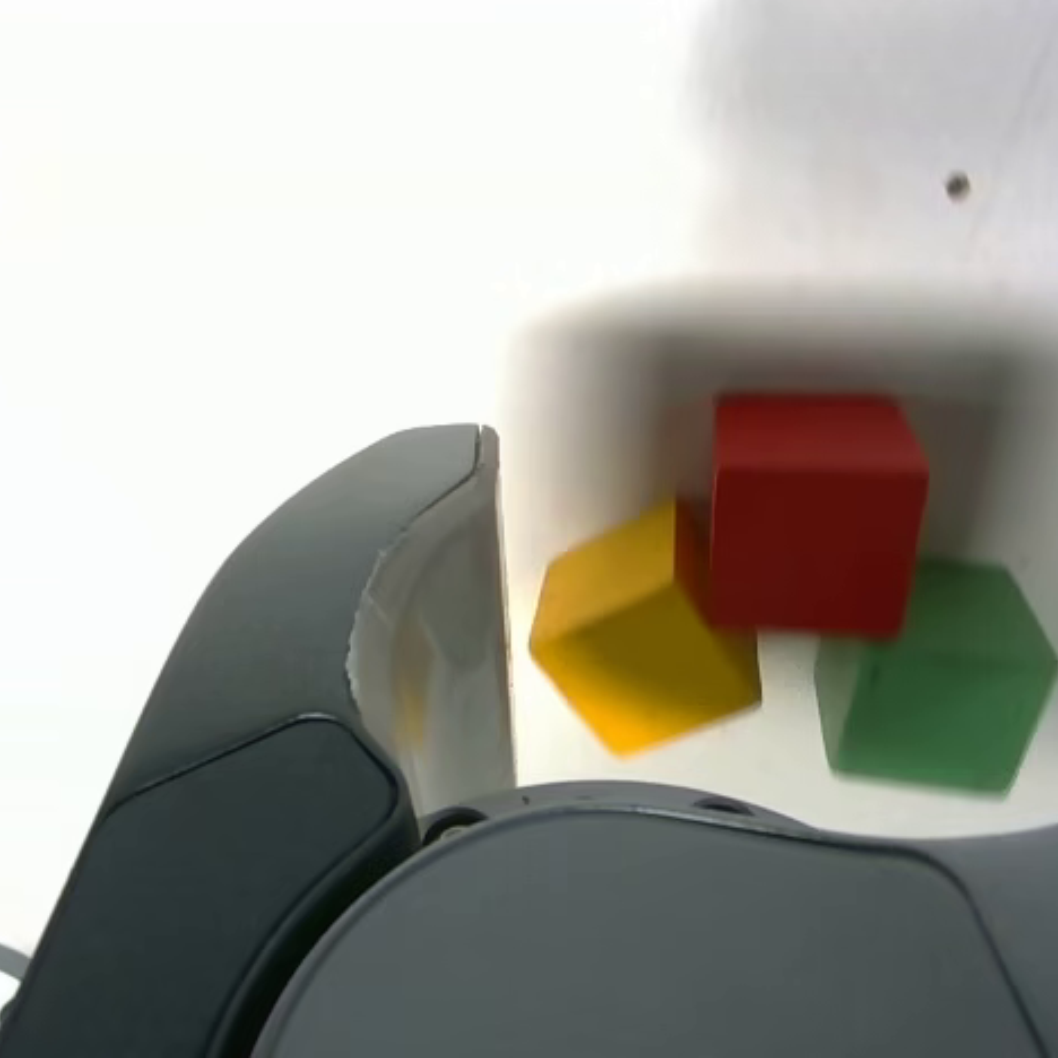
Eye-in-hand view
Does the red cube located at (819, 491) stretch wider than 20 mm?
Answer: yes
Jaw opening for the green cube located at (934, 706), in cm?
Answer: Close to 5.1 cm.
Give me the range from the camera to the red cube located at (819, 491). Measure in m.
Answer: 0.176 m from the camera.
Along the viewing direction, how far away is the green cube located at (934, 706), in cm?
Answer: Maybe 19.5 cm.
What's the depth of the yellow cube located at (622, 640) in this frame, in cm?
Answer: About 20.5 cm from the camera.
